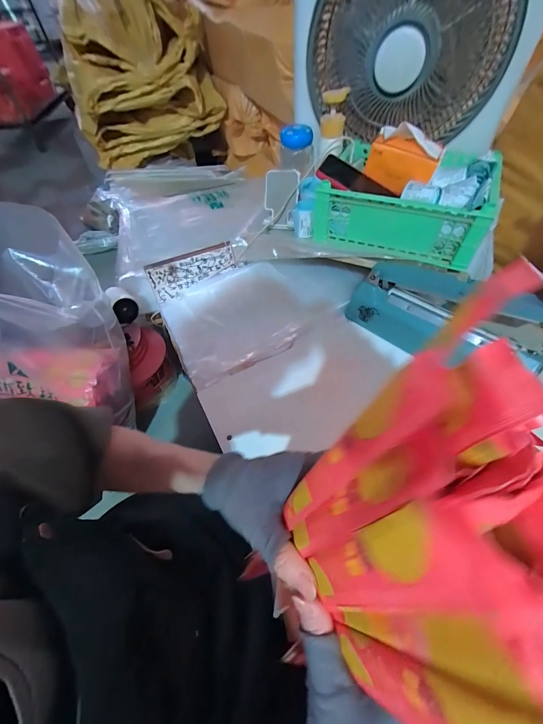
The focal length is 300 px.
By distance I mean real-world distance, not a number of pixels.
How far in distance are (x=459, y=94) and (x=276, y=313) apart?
0.543 metres

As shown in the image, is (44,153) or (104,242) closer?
(104,242)

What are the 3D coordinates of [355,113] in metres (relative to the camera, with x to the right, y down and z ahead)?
(0.165, -0.485, 0.577)

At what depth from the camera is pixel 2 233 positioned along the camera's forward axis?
611 millimetres

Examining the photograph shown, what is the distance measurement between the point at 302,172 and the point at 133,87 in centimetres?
98.6

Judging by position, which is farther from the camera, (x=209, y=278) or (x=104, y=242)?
(x=104, y=242)

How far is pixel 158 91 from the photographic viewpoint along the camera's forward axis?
3.859 ft

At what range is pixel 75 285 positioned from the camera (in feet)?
2.293

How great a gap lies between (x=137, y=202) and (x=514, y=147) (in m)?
1.109

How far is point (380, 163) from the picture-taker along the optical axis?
0.549 metres

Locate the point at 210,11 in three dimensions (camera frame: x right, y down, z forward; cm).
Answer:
(-20.6, -119.3, 100.7)

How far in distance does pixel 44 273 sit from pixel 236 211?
0.604 meters

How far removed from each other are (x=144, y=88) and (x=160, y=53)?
127 mm

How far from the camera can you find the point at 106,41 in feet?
3.370

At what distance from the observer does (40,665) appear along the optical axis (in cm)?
15.3

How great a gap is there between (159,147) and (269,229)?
117.2 centimetres

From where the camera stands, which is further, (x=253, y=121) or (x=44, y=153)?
(x=44, y=153)

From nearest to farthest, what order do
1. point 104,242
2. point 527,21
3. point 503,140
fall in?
point 527,21, point 503,140, point 104,242

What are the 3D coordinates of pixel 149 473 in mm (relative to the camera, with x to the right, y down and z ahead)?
(-122, 111, 294)

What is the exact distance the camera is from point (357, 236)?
565 millimetres

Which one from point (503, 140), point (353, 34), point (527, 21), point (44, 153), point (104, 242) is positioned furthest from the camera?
point (44, 153)

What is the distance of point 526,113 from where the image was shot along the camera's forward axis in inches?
25.21

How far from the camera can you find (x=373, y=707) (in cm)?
15.7
